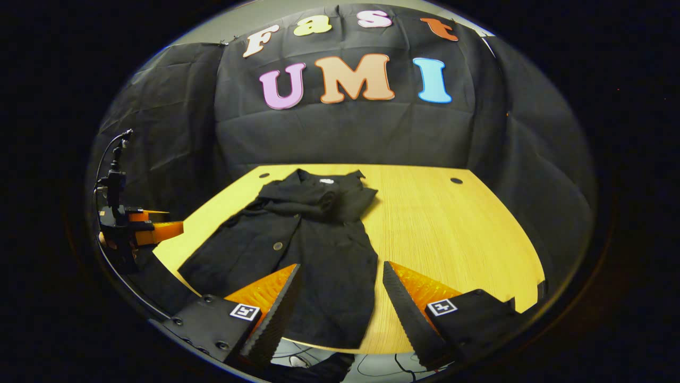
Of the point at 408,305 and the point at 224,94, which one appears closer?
the point at 408,305

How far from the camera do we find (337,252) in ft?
0.967

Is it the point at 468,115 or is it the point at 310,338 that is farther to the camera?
the point at 468,115

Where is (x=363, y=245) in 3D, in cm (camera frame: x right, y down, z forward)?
(4.8, 7.5, 30.3)

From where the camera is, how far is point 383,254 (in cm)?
29.2

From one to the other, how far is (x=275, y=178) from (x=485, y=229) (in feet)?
2.515

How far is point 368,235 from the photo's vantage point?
1.112 ft

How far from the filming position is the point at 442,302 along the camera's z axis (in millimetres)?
66

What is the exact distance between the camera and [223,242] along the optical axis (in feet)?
1.029

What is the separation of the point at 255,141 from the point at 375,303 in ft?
3.569

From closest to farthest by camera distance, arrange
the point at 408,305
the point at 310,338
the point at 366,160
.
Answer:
the point at 408,305 < the point at 310,338 < the point at 366,160

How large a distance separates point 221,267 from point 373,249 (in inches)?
11.29

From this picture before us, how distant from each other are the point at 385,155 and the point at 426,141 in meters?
0.221

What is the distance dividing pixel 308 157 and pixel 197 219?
67.3cm

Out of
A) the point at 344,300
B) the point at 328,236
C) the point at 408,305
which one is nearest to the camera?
the point at 408,305

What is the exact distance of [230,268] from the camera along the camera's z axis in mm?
255

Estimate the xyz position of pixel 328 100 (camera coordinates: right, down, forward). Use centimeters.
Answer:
(-3.9, -59.4, 70.7)

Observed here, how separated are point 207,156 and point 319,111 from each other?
788mm

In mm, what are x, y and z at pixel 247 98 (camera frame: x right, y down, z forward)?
(-520, -730, 732)

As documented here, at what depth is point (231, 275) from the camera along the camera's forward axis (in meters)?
0.242

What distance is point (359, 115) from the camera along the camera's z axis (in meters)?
0.717

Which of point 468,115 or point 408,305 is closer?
point 408,305

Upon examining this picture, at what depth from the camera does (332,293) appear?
0.223 m
